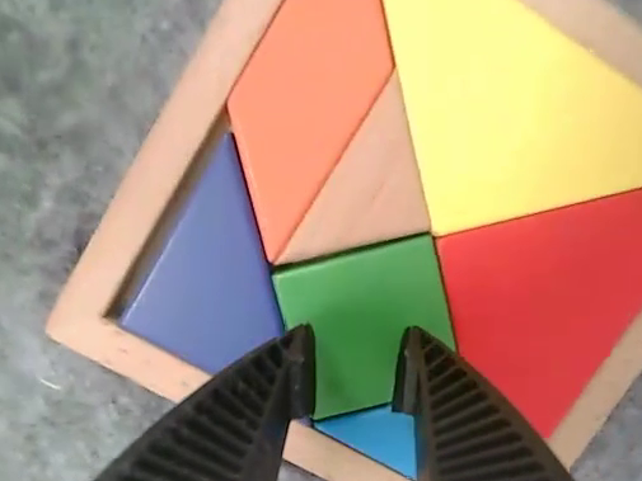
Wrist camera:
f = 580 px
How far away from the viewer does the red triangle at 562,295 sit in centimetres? About 13 cm
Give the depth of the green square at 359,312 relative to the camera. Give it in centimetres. About 13 cm
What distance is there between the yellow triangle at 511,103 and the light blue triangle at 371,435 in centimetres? About 8 cm
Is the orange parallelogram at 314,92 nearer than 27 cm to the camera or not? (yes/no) Yes
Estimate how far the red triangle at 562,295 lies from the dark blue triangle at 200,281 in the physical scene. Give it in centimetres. About 8 cm
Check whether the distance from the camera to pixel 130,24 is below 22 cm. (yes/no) Yes
